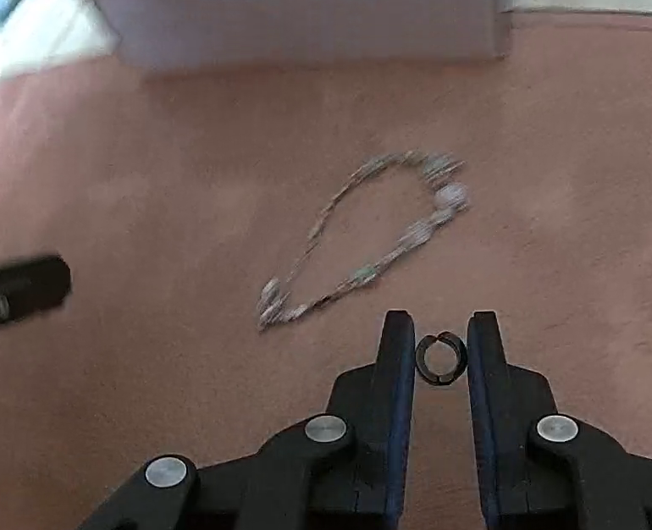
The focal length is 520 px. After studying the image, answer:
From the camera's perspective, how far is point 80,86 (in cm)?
26.3

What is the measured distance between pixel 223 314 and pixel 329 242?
0.044m

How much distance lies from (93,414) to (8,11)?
1.445ft

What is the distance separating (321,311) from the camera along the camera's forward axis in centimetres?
16.5

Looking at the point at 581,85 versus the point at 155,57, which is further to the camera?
the point at 155,57

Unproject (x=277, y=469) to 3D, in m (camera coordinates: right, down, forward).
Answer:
(-0.009, 0.032, 0.077)

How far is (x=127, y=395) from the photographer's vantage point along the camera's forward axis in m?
0.174

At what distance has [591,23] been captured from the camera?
179mm

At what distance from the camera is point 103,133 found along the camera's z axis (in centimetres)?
23.6

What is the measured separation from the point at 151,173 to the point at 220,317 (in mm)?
78

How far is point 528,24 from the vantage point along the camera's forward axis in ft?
0.615

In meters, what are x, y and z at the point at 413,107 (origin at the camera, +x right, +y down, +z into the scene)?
(0.032, -0.058, 0.186)

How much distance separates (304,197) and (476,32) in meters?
0.088

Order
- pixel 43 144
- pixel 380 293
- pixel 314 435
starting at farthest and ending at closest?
pixel 43 144 > pixel 380 293 > pixel 314 435

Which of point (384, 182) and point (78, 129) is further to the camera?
point (78, 129)

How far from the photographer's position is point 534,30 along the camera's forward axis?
0.607 feet

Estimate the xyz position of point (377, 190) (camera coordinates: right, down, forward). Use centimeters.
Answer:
(1.7, -2.5, 17.6)

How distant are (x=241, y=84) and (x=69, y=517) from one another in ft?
0.628

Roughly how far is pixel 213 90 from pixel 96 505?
0.583 ft

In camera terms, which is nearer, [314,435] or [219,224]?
[314,435]

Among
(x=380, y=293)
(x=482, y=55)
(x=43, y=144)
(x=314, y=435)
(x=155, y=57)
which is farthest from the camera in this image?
(x=43, y=144)

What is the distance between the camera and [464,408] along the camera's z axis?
5.49 inches

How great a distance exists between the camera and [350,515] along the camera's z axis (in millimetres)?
71
